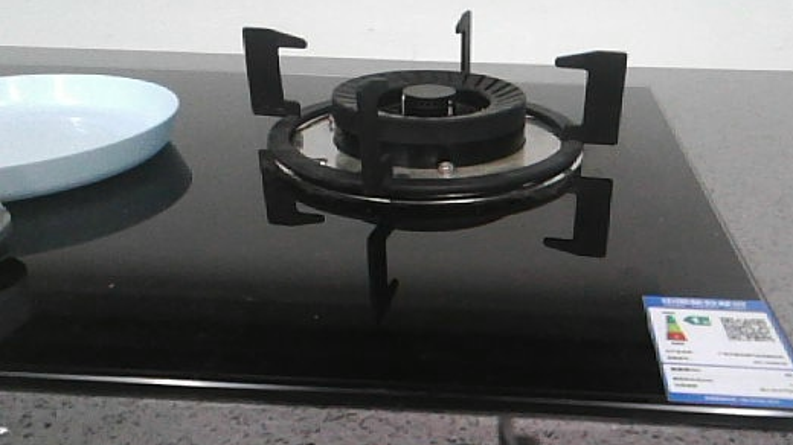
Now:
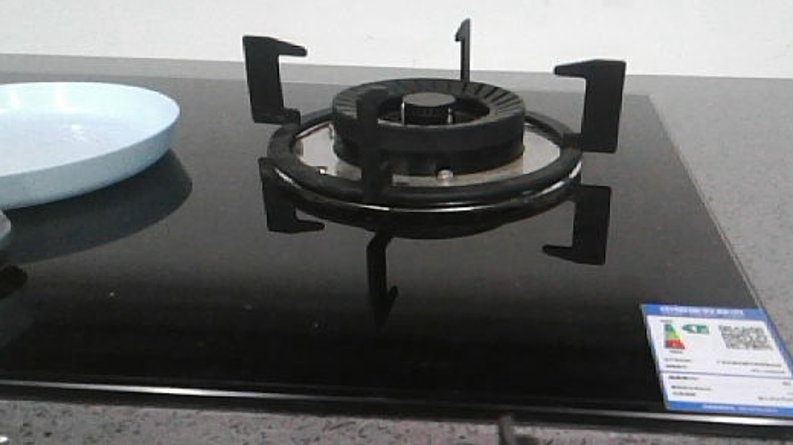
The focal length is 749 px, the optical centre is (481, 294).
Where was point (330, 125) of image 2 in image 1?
[330, 117]
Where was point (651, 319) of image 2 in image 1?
[653, 311]
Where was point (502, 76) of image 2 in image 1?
[503, 68]
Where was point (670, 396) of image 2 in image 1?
[671, 388]
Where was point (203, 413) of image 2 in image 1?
[203, 405]
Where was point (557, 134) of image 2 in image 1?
[558, 126]
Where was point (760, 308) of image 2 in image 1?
[762, 300]
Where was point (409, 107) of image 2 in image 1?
[409, 99]
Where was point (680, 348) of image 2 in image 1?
[682, 339]
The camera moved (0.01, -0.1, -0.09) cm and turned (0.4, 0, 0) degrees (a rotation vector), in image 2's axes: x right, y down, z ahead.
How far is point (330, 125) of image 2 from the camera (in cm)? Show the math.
In image 1: (330, 117)
Lens distortion: small
Without the rotation = (330, 117) rotated by (-0.4, 0, 0) degrees = (330, 123)
Parallax in y = 123 − 125 = -2 px, too small to triangulate
Depth by eye ≈ 46.0 cm
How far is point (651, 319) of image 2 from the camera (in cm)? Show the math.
In image 1: (653, 311)
Lens distortion: small
Without the rotation = (653, 311) rotated by (-0.4, 0, 0) degrees = (653, 316)
Parallax in y = 316 − 319 = -3 px, too small to triangulate
Depth by eye ≈ 28.0 cm
